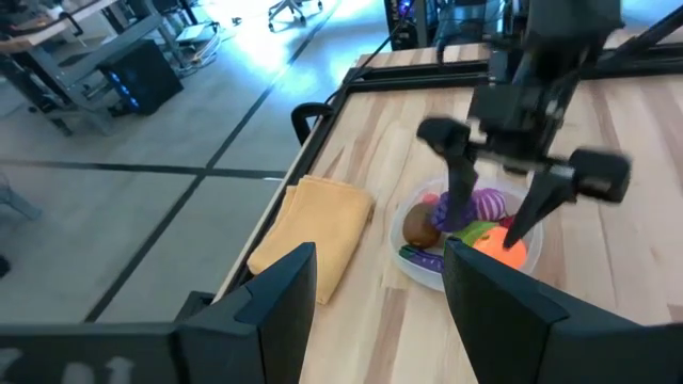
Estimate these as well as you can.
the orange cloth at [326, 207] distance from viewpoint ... 52.9 cm
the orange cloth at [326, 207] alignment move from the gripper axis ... left by 4.1 cm / down by 14.2 cm
